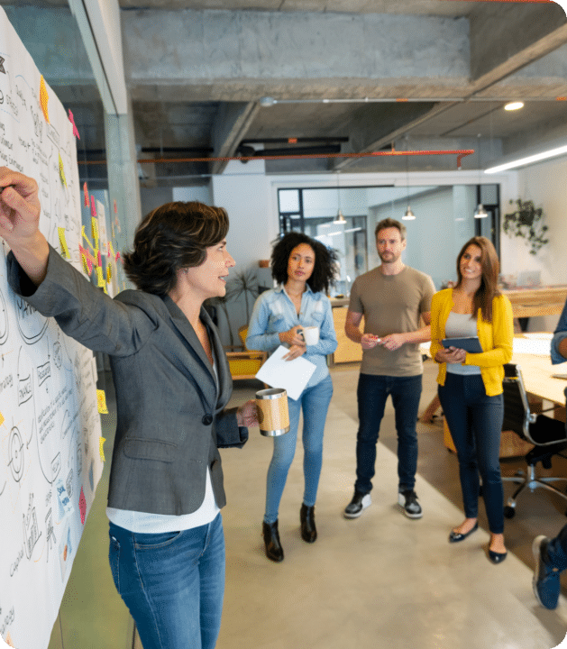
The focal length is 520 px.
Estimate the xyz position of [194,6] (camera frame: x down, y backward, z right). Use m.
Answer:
(-2.47, -4.04, -0.70)

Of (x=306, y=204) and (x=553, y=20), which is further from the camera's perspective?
(x=306, y=204)

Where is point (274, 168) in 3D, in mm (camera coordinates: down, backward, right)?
(-2955, -9797, -170)

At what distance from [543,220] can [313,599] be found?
9935 millimetres

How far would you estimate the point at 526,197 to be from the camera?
10602 mm

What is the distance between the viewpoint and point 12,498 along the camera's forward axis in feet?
2.36

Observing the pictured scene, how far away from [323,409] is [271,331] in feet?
1.65

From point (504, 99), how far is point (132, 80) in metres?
3.56

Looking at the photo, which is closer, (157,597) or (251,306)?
(157,597)

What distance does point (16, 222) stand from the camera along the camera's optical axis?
28.1 inches

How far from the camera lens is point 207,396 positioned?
3.98ft

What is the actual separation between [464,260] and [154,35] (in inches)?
120

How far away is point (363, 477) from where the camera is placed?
3219 mm

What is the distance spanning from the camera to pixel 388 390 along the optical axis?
3.06m

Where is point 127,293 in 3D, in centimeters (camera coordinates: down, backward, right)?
(-7, -116, -35)

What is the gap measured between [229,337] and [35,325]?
9.01 m

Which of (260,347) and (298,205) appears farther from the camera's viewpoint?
(298,205)

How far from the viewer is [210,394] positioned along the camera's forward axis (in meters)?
1.22

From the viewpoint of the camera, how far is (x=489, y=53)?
4242mm

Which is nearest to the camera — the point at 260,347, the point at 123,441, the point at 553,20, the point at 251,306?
the point at 123,441

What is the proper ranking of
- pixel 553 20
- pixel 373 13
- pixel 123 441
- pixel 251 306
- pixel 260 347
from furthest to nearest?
pixel 251 306 → pixel 373 13 → pixel 553 20 → pixel 260 347 → pixel 123 441

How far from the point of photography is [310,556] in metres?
2.76

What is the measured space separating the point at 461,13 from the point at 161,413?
15.3 feet
